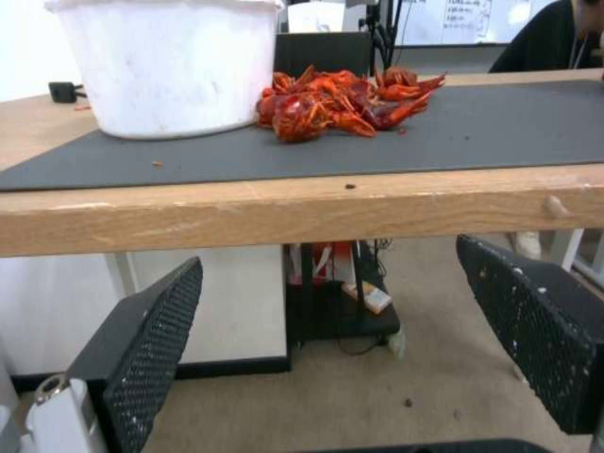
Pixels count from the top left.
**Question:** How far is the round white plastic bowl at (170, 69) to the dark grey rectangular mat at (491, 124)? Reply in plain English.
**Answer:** ~0.303 m

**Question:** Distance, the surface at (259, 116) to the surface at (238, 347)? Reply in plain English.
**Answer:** Estimated: 0.858 m.

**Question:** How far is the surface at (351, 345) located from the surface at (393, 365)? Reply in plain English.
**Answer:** My estimate is 0.166 m.

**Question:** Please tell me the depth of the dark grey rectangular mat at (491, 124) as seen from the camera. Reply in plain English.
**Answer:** Around 0.290 m.

